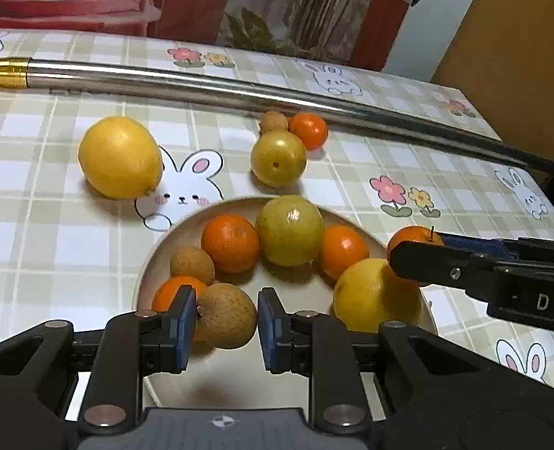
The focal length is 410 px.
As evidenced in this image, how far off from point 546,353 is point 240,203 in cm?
31.3

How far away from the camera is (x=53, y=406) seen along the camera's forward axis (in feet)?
0.223

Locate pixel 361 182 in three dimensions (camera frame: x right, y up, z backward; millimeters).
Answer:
(79, 39, -374)

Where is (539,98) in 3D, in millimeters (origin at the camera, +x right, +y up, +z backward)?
(462, 205, -574)

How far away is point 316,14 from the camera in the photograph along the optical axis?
0.676m

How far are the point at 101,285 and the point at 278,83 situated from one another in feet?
1.052

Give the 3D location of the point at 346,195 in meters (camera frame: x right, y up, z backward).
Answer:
(0.061, 0.025, -0.352)

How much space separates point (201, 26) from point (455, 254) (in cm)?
61.9

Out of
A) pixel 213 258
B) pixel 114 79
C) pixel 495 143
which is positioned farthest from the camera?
pixel 495 143

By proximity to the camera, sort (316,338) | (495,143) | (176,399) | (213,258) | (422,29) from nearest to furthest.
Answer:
(316,338) → (176,399) → (213,258) → (495,143) → (422,29)

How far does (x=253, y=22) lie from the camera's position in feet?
2.147

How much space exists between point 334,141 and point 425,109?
0.232m

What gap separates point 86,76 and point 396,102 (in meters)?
0.396

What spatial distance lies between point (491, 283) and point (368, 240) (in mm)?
140

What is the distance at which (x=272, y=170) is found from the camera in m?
0.306

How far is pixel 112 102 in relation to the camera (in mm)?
335

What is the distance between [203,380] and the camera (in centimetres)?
20.5

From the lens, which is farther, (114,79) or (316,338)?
(114,79)

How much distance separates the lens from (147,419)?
6.0 centimetres

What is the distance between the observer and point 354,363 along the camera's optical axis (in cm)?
8.1

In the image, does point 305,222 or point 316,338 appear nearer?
point 316,338

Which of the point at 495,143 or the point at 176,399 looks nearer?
the point at 176,399

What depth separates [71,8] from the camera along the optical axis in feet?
1.692
